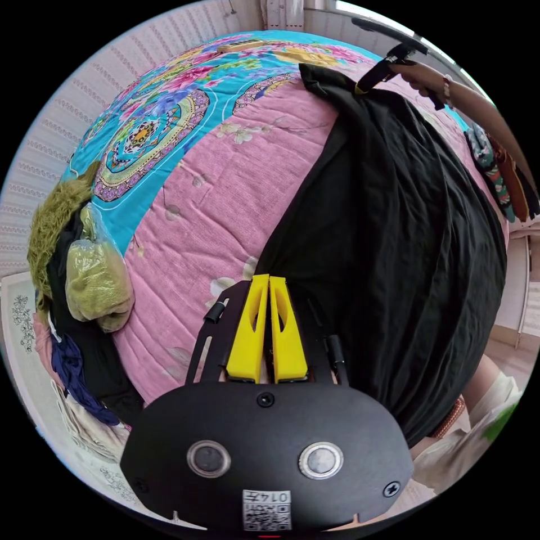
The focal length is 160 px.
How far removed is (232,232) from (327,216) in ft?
0.397

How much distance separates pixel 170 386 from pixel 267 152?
405 mm

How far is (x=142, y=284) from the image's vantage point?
0.204m

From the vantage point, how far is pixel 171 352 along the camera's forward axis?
0.659 ft

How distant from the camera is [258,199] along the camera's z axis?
189mm

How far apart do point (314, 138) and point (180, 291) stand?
0.299 m

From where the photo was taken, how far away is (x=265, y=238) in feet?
0.620

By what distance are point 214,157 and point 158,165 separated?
107 mm

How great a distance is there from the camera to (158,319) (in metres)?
0.203

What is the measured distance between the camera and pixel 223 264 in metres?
0.193

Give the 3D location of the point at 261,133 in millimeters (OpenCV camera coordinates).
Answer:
(-15, -220, 185)

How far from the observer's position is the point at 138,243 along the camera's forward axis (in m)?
0.200

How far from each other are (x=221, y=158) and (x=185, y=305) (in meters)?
0.216

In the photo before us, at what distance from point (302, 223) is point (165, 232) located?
0.631 feet

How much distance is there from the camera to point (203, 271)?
19.5 cm

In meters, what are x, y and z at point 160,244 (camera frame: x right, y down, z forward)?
(-0.164, -0.046, 0.197)

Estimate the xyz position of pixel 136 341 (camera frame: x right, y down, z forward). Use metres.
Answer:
(-0.244, 0.118, 0.208)

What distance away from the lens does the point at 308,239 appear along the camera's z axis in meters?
0.183
